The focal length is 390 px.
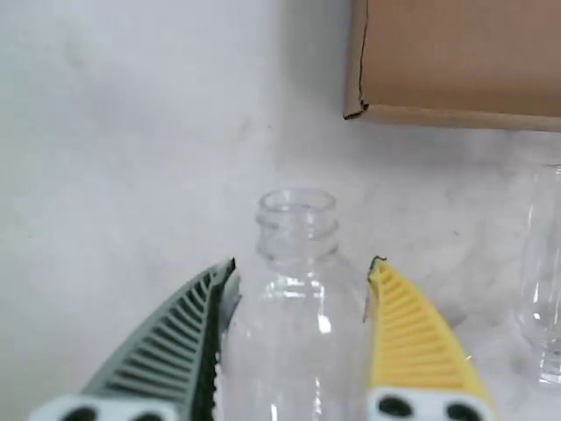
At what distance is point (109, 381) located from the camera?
0.080m

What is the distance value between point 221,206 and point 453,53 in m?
0.151

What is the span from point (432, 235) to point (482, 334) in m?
0.067

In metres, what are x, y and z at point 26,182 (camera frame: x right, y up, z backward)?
(-0.147, 0.017, -0.228)

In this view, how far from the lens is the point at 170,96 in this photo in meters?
0.216

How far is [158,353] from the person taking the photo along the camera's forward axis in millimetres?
90

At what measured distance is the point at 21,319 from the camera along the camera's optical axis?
0.239 meters

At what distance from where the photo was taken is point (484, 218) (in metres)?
0.222

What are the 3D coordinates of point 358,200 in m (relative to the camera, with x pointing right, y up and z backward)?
(0.043, 0.006, -0.221)

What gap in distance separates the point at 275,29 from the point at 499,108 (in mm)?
129

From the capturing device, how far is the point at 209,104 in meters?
0.216

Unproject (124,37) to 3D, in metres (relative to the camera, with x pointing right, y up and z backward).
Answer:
(-0.084, 0.094, -0.213)

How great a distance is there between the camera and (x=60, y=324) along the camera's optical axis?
237 mm

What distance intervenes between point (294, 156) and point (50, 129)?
13.8 centimetres

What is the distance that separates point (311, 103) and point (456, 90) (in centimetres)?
7.9

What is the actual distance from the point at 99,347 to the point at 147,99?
0.149 m

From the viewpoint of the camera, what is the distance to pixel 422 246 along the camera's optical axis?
22.5 cm

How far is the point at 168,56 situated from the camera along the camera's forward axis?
21.2 centimetres
